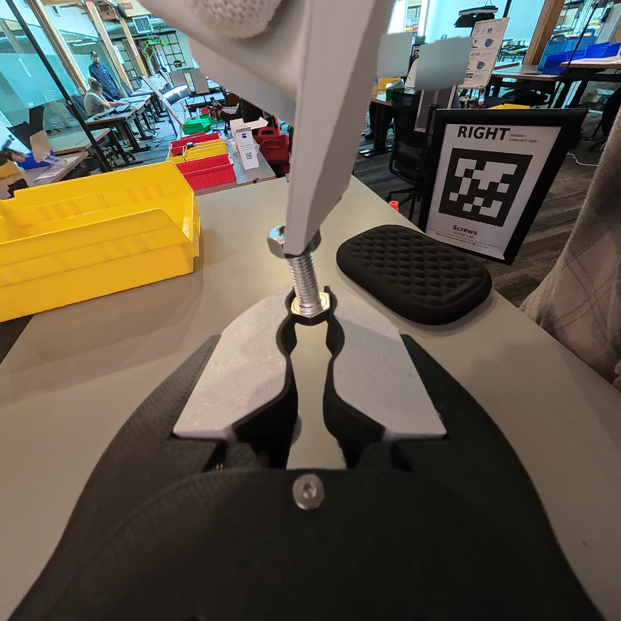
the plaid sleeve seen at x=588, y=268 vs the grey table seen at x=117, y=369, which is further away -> When the plaid sleeve seen at x=588, y=268 and the grey table seen at x=117, y=369 are compared by camera distance, the farther is the grey table.
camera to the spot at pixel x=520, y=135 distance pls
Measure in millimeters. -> The estimated depth of the spot at pixel x=520, y=135 from the camera is 486 mm.
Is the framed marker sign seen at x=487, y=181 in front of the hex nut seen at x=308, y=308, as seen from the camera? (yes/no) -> no
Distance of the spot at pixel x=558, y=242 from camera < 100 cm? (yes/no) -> no
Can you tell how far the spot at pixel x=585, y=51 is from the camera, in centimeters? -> Measured from the camera, the spot at pixel x=585, y=51 is 275 cm away.
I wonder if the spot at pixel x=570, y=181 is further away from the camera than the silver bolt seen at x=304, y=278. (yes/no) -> yes
